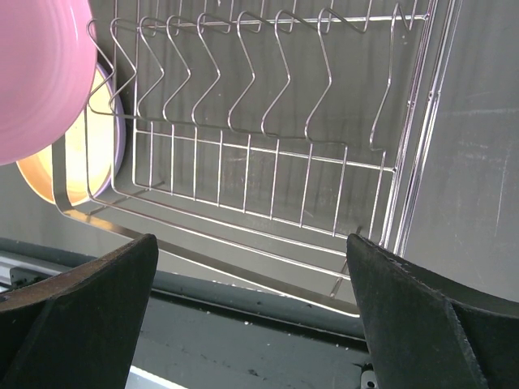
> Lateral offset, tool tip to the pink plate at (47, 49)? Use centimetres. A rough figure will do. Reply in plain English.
18cm to the left to line up with the pink plate.
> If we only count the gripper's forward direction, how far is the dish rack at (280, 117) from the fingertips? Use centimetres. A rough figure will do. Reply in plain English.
Estimated 17cm.
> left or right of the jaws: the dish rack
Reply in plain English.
Right, I think.
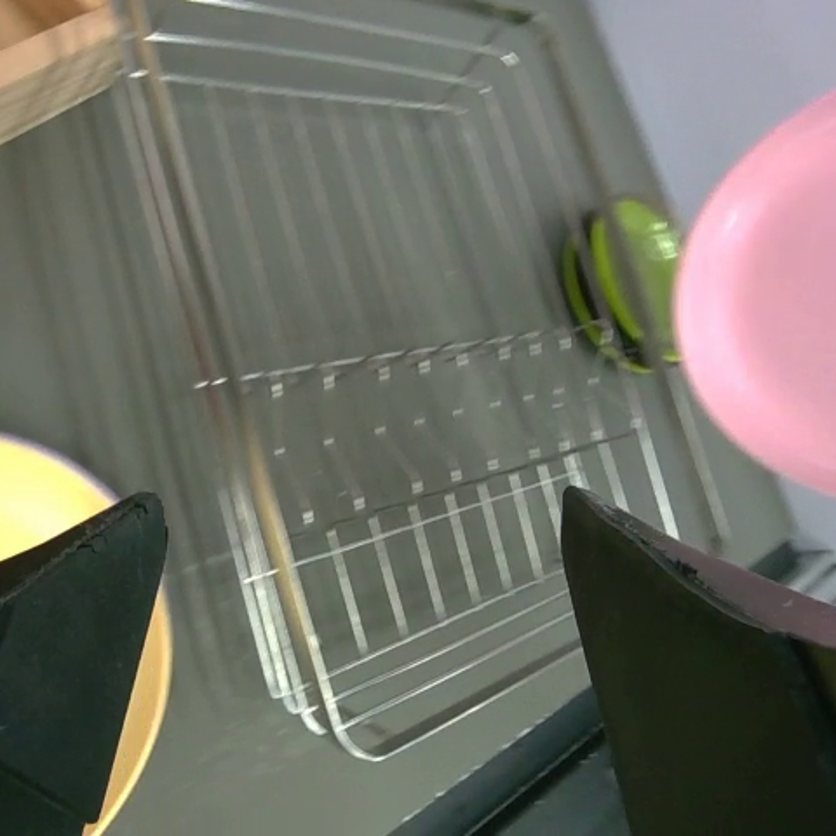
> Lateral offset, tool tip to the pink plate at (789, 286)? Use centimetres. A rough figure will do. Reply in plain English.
21cm to the right to line up with the pink plate.
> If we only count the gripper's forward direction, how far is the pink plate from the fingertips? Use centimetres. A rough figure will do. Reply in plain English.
Estimated 18cm.
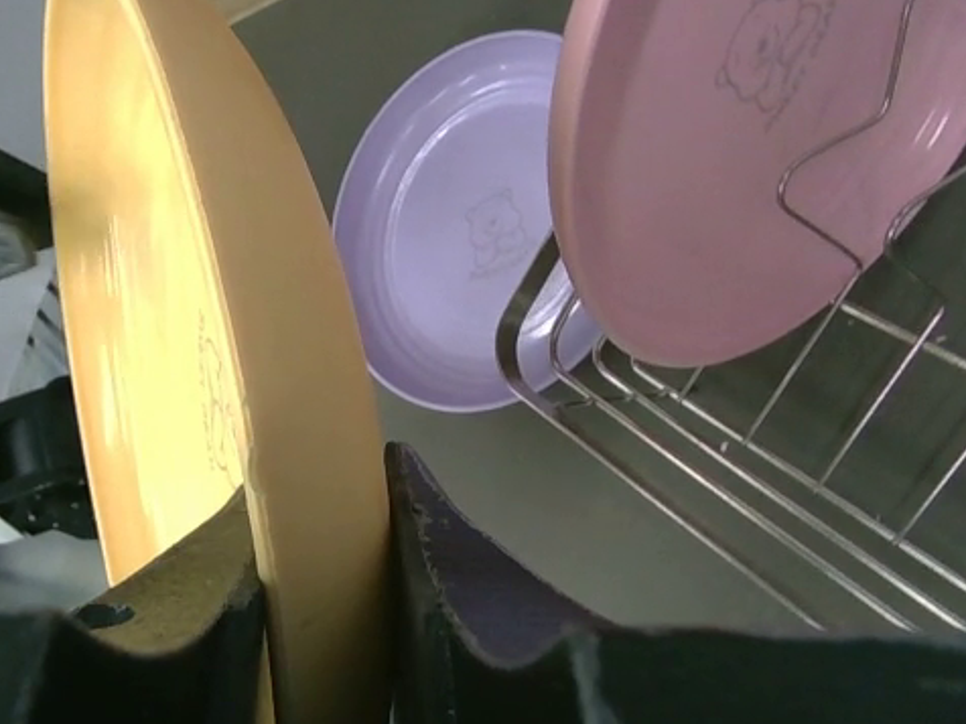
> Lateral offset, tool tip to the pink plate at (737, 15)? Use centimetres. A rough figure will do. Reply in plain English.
11cm to the right to line up with the pink plate at (737, 15).
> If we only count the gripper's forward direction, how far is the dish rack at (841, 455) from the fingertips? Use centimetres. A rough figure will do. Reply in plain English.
Estimated 8cm.
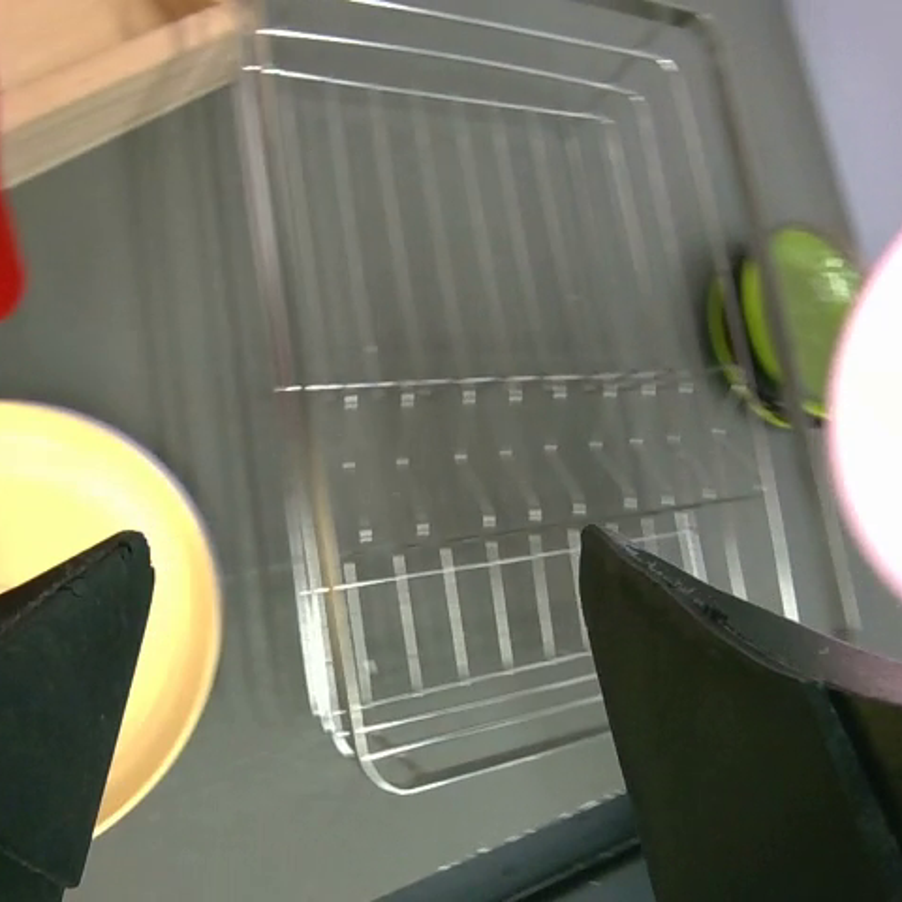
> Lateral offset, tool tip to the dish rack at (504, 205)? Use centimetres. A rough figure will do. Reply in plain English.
10cm to the right to line up with the dish rack.
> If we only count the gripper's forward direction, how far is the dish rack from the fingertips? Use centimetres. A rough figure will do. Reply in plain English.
Estimated 38cm.
